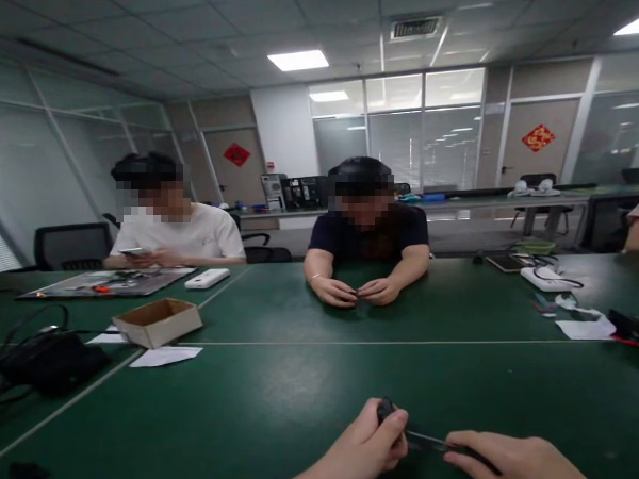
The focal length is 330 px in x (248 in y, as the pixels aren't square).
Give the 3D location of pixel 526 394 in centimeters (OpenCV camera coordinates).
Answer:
(28.8, 28.3, 38.6)

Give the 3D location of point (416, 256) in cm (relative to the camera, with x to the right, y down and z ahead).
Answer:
(28.2, 6.8, 95.3)

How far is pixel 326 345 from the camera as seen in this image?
57.8cm

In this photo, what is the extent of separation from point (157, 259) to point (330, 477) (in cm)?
109.5

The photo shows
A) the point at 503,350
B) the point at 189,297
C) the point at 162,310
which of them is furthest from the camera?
the point at 189,297

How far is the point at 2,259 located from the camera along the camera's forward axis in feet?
11.60

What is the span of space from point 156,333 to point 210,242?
849mm

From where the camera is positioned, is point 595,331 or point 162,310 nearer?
point 595,331

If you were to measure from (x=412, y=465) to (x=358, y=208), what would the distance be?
846 millimetres

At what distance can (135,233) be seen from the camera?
150.5 centimetres

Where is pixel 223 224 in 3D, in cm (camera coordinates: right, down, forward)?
(-38.5, -6.5, 144.2)

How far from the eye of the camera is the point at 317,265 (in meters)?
0.95

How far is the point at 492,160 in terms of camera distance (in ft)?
16.76

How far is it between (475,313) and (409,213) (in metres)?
0.53

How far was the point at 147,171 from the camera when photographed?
1.39 m

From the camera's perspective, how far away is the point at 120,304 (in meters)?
0.92

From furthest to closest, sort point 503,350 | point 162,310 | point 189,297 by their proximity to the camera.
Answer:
1. point 189,297
2. point 162,310
3. point 503,350

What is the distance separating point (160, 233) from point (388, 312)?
1.16 metres

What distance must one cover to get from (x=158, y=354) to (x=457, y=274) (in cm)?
80.4

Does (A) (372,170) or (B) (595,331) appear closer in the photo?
(B) (595,331)

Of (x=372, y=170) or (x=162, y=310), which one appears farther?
(x=372, y=170)

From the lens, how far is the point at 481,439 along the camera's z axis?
252mm

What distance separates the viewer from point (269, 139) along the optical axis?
565.2cm
